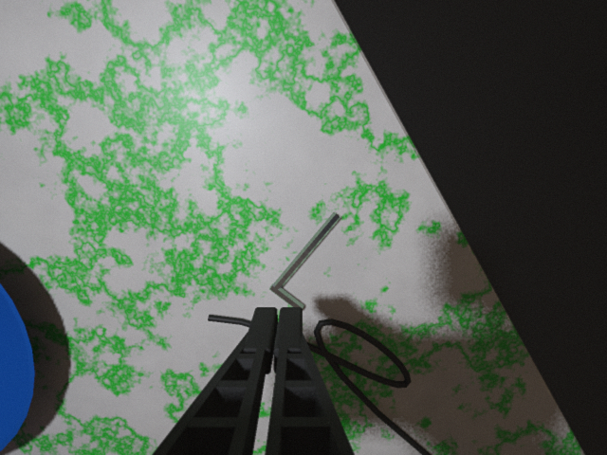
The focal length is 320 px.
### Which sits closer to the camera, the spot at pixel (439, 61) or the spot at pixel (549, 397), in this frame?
The spot at pixel (549, 397)

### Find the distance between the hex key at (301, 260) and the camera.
~207 millimeters

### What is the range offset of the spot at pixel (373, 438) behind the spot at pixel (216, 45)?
~50 millimeters

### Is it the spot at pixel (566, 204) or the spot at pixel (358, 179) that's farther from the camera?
The spot at pixel (566, 204)

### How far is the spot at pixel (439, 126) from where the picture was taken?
~1098 millimeters

